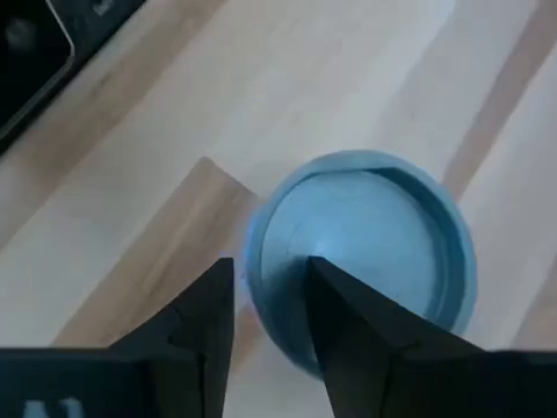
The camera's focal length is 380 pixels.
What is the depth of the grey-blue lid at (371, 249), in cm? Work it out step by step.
Real span ≈ 6.3 cm
Opposite edges: (250, 288), (464, 221)
Apparent span = √((464 − 250)² + (288 − 221)²) = 224 px
Depth = focal length × real span / apparent span = 380 × 6.3 / 224 = 10.7 cm
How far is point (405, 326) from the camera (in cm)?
6.7
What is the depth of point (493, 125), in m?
0.132
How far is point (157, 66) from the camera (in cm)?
12.2
